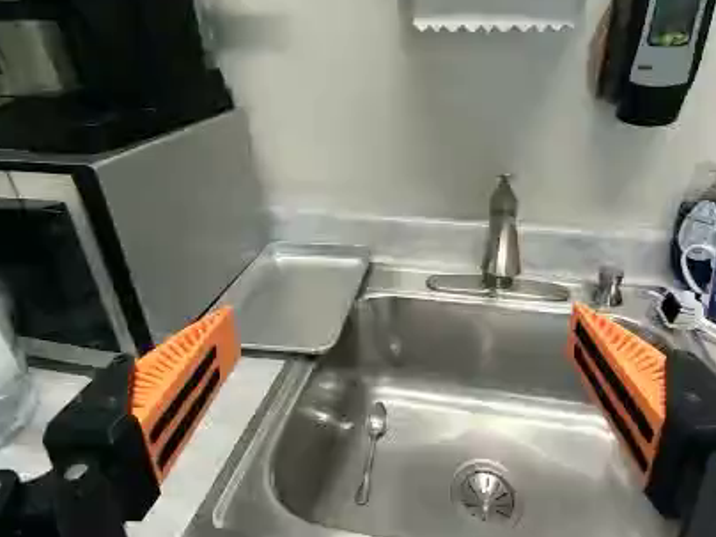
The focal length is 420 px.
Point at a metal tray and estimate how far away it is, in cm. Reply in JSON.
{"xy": [295, 298], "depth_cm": 76.1}
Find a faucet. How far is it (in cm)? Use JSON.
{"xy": [502, 245], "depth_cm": 54.1}
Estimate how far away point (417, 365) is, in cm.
81.3
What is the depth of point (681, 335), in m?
0.67
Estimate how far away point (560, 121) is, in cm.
74.7
